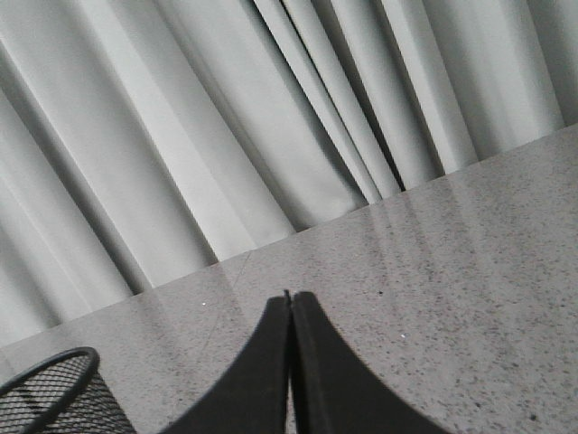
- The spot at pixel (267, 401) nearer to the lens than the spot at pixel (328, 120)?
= yes
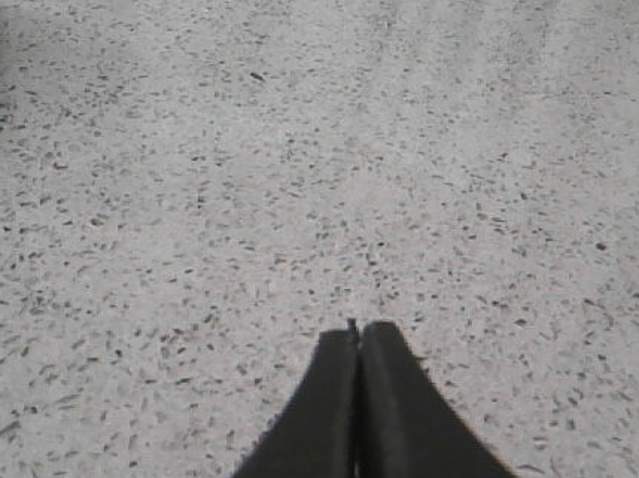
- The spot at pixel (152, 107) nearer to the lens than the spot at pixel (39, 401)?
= no
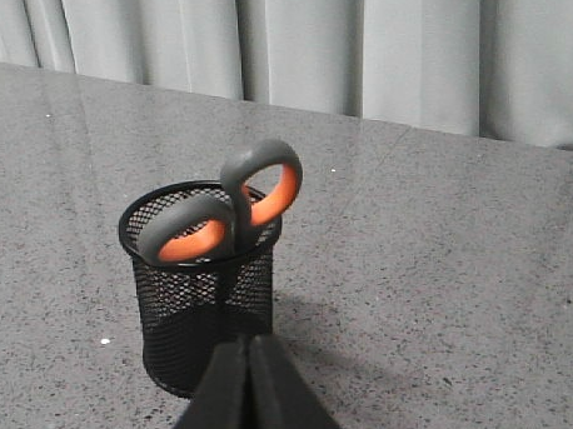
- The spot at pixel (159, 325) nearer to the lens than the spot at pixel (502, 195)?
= yes
